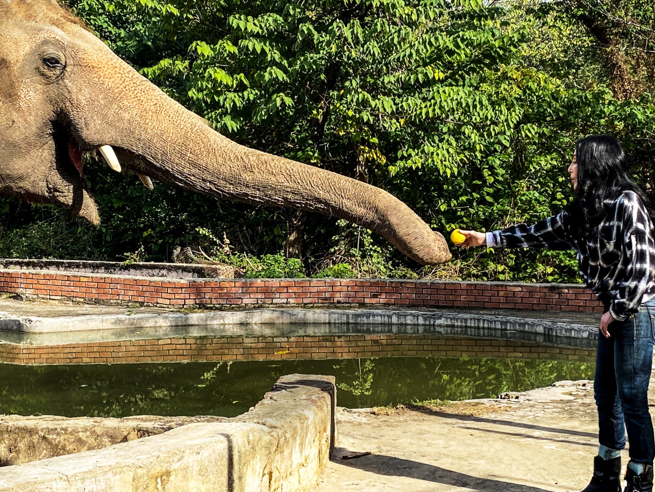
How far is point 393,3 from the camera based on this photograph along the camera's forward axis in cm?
1445

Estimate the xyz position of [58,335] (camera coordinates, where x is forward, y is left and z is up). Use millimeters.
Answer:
(11900, 3565, -1189)

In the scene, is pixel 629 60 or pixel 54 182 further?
pixel 629 60

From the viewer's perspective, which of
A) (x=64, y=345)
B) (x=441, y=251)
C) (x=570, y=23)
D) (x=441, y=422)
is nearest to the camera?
(x=441, y=251)

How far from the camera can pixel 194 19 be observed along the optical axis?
1585 cm

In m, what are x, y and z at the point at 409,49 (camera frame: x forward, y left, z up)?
(14.09, -1.27, 3.04)

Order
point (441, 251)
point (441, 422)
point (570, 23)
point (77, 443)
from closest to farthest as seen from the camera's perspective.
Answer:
point (441, 251), point (77, 443), point (441, 422), point (570, 23)

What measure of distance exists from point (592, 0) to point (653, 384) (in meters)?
12.7

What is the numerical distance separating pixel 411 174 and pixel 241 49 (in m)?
3.96

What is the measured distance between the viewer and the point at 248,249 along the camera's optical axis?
58.2 feet

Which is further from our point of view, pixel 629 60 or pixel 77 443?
pixel 629 60

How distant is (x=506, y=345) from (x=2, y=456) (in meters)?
7.77

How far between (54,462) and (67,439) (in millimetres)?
1851

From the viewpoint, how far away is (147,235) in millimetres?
18199

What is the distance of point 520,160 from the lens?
54.7 feet

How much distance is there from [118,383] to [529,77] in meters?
11.2

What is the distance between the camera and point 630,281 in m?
4.24

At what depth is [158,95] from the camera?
13.3ft

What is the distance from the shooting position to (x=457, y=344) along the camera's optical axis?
11.9 metres

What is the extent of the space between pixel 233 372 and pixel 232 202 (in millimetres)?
9041

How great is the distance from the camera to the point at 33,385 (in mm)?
9367

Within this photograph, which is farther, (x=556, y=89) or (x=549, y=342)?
(x=556, y=89)

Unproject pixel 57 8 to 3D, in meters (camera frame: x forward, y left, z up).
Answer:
(4.11, 1.22, 1.07)
